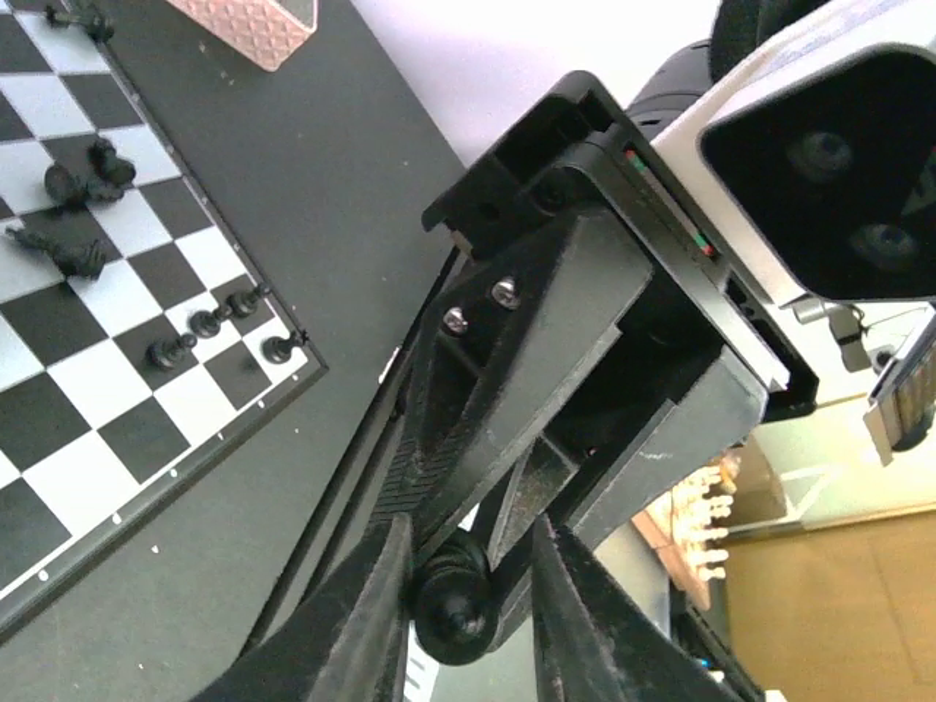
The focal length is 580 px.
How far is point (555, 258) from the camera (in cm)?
10.9
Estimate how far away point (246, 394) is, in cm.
31.4
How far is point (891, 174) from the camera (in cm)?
8.3
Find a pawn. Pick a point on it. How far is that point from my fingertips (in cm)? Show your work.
Where the fingertips would meet: pixel (473, 554), depth ≈ 9.6 cm
Pawn: pixel (167, 354), depth ≈ 28.0 cm
Forward = object depth − fingertip depth = 28.0 − 9.6 = 18.4 cm
Right of the fingertips ≈ -14.9 cm
Down from the fingertips ≈ -3.4 cm
Straight-line distance = √(forward² + right² + down²) = √(18.4² + (-14.9)² + (-3.4)²) = 23.9 cm
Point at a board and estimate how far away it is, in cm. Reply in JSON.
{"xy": [106, 432], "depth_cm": 24.8}
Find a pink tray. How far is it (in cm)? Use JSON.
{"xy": [258, 28], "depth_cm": 41.1}
